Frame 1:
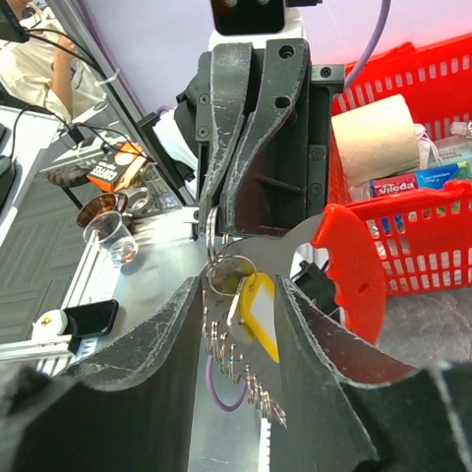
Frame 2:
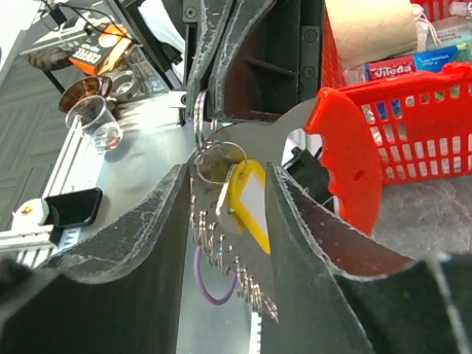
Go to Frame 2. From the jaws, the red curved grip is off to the right as seen in the photo.
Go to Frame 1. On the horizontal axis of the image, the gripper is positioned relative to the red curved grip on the left.
